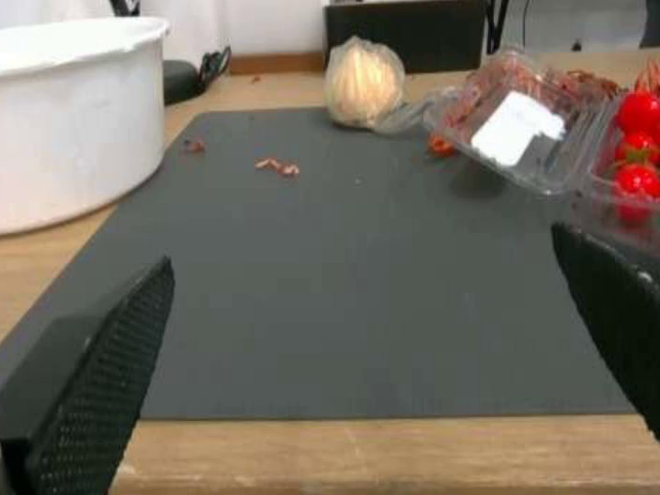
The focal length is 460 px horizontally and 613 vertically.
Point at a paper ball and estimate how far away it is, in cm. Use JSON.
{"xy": [363, 82], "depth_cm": 44.6}
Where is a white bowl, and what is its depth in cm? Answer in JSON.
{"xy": [11, 121], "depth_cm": 29.0}
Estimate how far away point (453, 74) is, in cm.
65.9
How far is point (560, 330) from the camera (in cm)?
21.4
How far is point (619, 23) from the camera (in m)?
2.643
